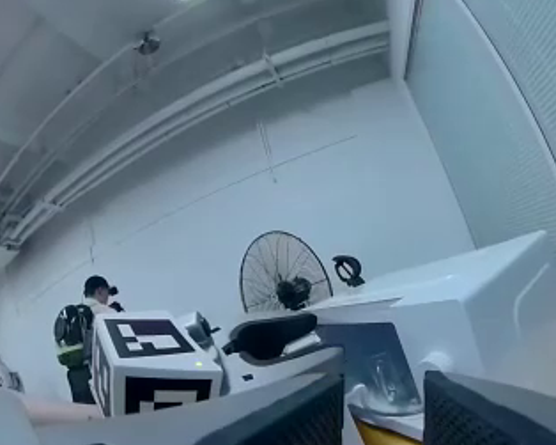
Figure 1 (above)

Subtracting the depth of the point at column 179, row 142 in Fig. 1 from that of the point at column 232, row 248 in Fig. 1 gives -0.47 metres.
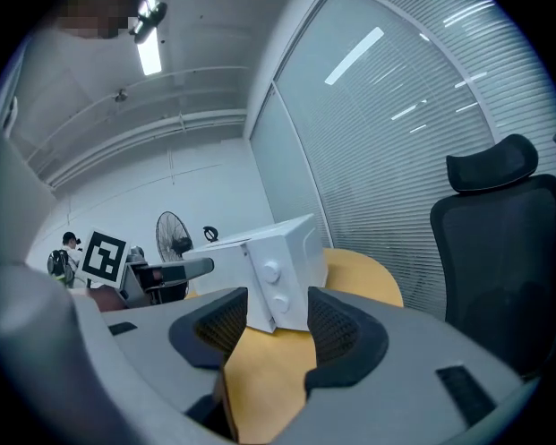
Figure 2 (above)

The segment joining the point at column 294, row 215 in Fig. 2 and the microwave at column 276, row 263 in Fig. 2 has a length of 1.27 metres.
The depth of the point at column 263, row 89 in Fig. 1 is 2.28 metres.
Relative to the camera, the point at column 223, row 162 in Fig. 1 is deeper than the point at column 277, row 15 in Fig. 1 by 0.57 metres.
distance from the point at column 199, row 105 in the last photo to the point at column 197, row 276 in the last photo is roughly 2.89 metres
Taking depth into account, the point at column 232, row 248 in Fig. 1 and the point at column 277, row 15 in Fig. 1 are 2.11 metres apart.
